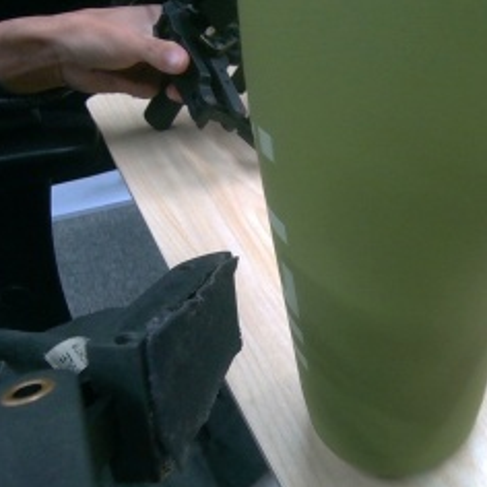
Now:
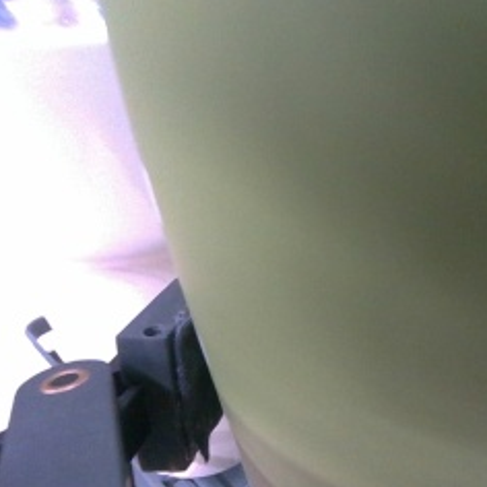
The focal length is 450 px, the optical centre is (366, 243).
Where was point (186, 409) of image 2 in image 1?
on the gripper
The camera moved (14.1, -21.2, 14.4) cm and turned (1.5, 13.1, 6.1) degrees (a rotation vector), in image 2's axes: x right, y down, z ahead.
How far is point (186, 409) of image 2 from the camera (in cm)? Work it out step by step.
Match in image 1: it moves with the camera, so can't triangulate
Depth ≈ 7.3 cm
